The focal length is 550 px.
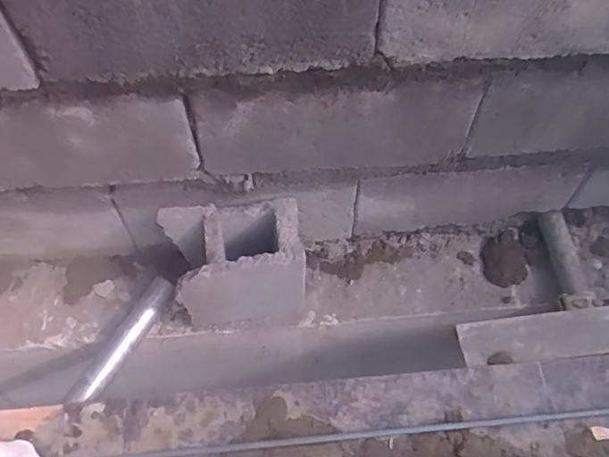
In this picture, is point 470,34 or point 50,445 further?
point 50,445

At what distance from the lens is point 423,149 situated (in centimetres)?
79.1

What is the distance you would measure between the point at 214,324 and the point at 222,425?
0.631ft

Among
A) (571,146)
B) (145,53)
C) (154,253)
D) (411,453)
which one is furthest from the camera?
(154,253)

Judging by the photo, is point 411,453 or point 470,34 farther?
point 411,453

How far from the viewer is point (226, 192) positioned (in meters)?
0.83

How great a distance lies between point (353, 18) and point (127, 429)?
60.3 centimetres

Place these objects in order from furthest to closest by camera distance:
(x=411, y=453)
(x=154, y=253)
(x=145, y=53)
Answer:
1. (x=154, y=253)
2. (x=411, y=453)
3. (x=145, y=53)

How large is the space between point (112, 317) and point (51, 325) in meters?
0.10

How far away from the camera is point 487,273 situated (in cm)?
95.5

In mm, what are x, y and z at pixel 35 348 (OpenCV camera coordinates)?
(-439, 196, 893)

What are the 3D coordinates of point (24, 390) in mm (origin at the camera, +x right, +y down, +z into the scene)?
(-529, 307, 1035)

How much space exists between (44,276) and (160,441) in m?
0.38

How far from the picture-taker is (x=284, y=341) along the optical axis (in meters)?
0.97

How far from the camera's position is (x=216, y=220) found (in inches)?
32.68

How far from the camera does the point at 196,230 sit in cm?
83.3

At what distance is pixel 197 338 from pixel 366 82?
20.06 inches

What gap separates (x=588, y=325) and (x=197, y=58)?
67.7 centimetres

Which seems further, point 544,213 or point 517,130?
point 544,213

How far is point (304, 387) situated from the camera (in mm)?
780

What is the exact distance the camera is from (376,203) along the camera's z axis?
2.909 feet

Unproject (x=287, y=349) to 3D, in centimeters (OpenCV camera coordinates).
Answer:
(-3.2, 21.9, 99.2)

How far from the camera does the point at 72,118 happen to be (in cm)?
67.9
